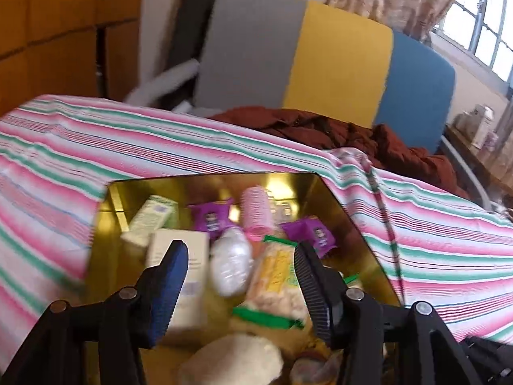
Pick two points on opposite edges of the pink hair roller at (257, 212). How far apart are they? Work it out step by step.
Actual span ≈ 3.6 cm
Endpoints: (241, 216), (271, 210)
Span in the image = √((271 - 241)² + (216 - 210)²) = 31 px
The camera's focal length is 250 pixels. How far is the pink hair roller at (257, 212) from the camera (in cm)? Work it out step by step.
Depth = focal length · actual span / span in the image = 250 · 3.6 / 31 = 29.0 cm
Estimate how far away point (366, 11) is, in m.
0.838
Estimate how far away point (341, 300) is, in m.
0.073
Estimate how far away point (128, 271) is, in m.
0.235
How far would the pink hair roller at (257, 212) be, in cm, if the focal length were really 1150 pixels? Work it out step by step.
Depth = focal length · actual span / span in the image = 1150 · 3.6 / 31 = 133.5 cm
